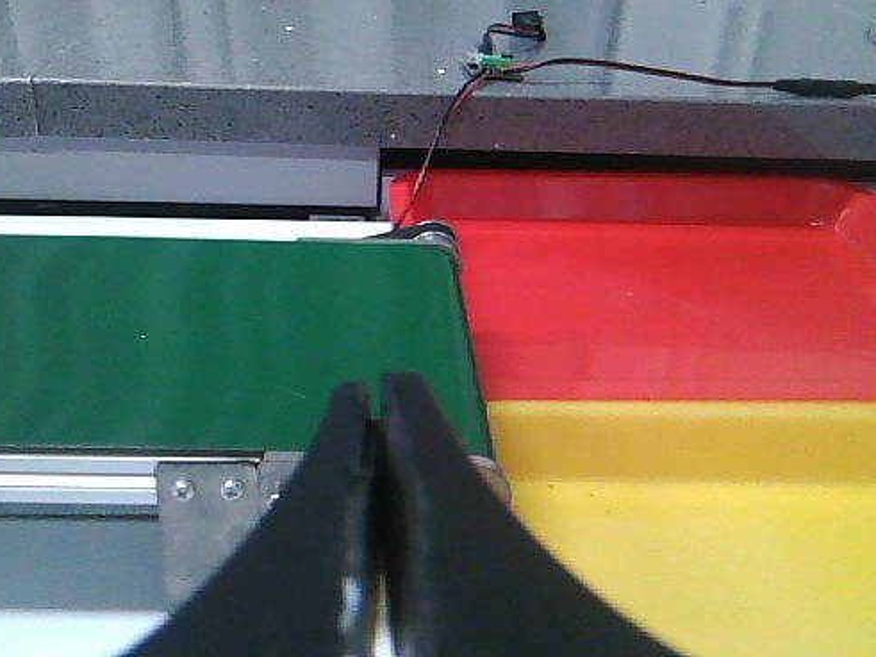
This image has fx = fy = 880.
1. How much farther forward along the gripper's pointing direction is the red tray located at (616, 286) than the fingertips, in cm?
38.2 centimetres
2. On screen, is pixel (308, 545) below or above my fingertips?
below
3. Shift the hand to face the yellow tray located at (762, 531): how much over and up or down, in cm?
15.1 centimetres right and 17.3 centimetres down
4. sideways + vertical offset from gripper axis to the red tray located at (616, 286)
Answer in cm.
14.2 centimetres right and 15.9 centimetres down
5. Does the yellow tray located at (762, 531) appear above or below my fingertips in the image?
below
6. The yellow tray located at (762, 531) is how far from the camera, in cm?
35.2 centimetres
